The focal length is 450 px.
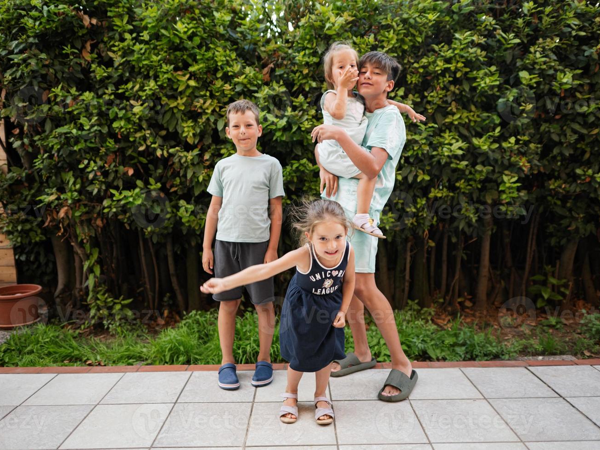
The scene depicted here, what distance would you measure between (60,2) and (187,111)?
4.16ft

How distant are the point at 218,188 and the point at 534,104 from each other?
8.66 ft

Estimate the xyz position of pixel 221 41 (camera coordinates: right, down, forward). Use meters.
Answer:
(-0.62, -1.44, 3.58)

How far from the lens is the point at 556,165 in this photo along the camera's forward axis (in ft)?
12.7

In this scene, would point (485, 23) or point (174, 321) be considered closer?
point (485, 23)

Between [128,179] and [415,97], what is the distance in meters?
2.46

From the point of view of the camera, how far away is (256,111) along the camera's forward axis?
295cm

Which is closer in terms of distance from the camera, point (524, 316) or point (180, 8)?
point (180, 8)

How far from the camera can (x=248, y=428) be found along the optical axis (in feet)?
8.14

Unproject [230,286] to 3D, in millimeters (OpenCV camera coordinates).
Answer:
(-351, 313, 2311)

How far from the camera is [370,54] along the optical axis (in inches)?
107

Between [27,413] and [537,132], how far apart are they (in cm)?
423

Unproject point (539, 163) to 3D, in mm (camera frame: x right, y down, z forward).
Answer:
(2002, -513, 3785)

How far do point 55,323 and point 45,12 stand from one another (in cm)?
265

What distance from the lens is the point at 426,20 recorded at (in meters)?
3.49

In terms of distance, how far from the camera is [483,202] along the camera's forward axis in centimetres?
398

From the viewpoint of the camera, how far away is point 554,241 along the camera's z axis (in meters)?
4.23

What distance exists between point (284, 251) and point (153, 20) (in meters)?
2.10

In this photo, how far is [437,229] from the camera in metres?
4.17

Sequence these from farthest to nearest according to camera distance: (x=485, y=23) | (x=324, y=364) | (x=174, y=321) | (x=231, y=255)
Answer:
(x=174, y=321) > (x=485, y=23) > (x=231, y=255) > (x=324, y=364)

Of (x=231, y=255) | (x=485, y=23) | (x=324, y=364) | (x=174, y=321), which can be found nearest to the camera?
(x=324, y=364)

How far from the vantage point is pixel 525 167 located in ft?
12.2

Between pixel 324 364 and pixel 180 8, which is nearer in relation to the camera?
pixel 324 364
